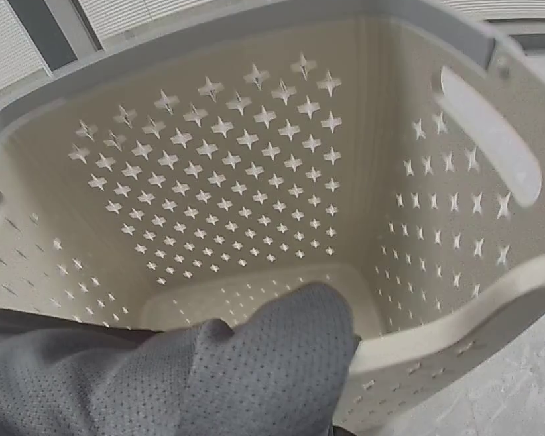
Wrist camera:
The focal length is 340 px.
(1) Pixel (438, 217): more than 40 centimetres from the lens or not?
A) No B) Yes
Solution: A)
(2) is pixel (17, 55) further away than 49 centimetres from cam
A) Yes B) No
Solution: A)
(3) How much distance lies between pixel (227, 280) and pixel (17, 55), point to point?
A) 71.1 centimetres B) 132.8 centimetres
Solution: A)
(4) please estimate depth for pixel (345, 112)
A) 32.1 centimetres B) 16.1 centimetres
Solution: A)
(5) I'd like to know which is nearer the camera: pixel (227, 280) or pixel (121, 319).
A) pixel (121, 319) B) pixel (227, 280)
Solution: A)
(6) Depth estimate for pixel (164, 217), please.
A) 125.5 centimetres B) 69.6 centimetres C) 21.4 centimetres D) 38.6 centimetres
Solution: D)
